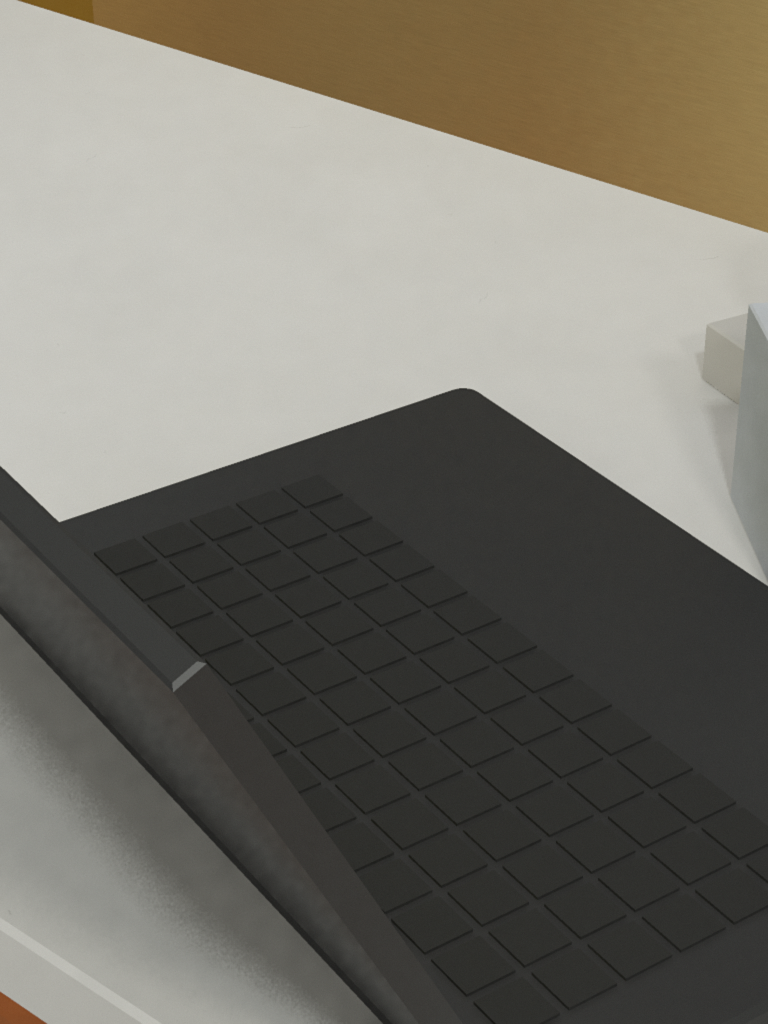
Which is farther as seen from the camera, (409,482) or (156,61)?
(156,61)

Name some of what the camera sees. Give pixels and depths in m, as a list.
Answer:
- laptop [438, 711]: 0.670 m

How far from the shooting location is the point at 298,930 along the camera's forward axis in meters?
0.602

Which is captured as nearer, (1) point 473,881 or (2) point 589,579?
(1) point 473,881

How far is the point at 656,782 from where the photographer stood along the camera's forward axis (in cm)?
64.0

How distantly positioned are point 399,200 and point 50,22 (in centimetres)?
32.1

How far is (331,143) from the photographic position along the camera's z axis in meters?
1.091

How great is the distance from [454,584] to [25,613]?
0.163m

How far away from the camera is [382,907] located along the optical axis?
1.952 feet

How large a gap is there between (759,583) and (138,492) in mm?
232

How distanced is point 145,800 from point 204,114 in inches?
21.81

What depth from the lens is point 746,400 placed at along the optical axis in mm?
769

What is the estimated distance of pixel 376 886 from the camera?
60.2 centimetres

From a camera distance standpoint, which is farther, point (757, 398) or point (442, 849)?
point (757, 398)

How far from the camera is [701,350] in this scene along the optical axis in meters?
0.900

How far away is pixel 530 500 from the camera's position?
777 millimetres

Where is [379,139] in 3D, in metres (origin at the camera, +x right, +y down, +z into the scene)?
(-0.002, -0.188, 1.095)

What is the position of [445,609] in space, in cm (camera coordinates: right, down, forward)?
(2.0, 3.2, 71.7)
